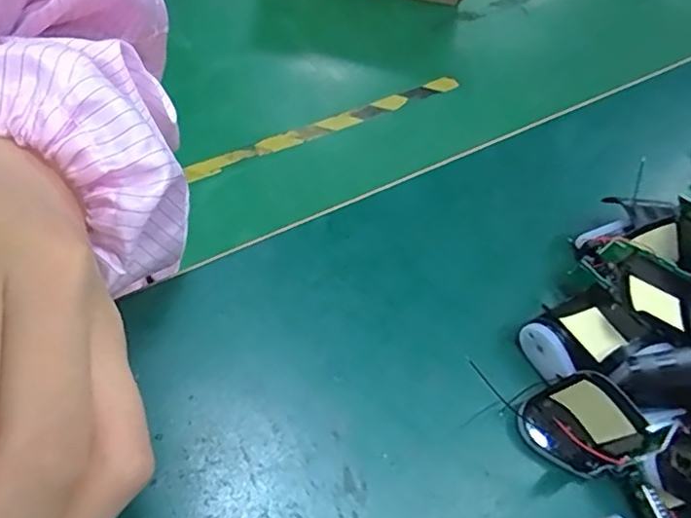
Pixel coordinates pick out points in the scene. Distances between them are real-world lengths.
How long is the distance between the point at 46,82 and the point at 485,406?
220mm

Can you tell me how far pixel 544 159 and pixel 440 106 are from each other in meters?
1.160

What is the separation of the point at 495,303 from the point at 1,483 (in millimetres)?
234

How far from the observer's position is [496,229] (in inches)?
12.71

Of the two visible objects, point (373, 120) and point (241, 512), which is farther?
point (373, 120)

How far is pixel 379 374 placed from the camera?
268mm

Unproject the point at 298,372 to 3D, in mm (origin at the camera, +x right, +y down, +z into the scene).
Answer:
(-22, 49, 260)

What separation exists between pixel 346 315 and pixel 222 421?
0.075 m

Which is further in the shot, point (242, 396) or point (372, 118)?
point (372, 118)

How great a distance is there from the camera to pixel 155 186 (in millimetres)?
190

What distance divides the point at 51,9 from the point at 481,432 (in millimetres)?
268

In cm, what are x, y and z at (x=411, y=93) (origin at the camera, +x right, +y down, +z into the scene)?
(16.0, -41.5, 144.9)

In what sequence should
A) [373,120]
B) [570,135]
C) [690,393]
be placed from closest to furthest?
[690,393]
[570,135]
[373,120]

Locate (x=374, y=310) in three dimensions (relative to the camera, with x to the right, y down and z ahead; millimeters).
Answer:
(12, 23, 283)

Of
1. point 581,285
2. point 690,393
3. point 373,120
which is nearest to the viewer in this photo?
point 690,393

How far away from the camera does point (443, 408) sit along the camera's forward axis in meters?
0.267

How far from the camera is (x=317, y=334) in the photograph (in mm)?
271

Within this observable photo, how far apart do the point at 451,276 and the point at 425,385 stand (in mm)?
59

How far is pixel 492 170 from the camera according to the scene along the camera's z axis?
341 mm

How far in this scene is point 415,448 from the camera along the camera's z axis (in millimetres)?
256

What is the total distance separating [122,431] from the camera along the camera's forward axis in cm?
12.6

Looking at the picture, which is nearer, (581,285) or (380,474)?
(380,474)

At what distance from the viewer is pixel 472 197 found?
32.9cm
